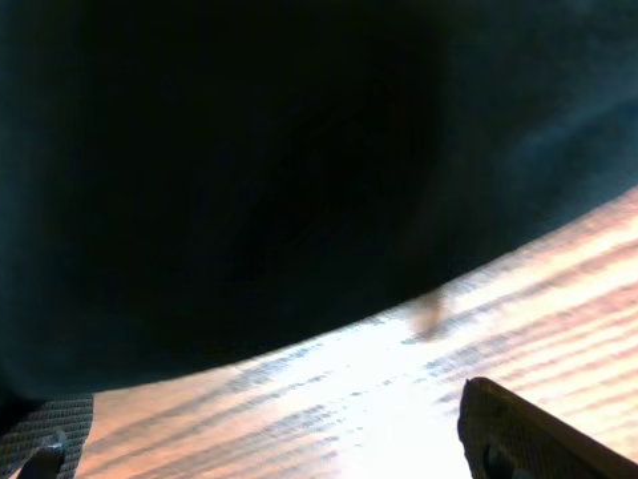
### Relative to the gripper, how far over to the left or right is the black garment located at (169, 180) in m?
0.021 meters left

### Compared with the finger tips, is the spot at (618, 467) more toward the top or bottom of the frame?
bottom

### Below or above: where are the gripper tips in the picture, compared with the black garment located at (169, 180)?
below

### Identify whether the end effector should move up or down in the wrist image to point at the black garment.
up

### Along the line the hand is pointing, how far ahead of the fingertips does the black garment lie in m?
0.012 meters

